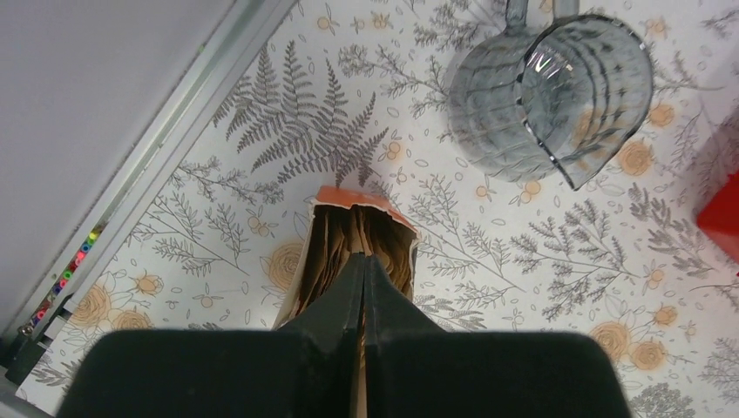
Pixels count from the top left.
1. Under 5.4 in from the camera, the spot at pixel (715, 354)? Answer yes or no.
No
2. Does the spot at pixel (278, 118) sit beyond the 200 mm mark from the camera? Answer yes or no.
Yes
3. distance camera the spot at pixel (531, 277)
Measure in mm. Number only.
313
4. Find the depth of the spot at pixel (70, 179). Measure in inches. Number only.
13
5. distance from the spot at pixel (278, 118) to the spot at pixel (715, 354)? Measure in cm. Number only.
43
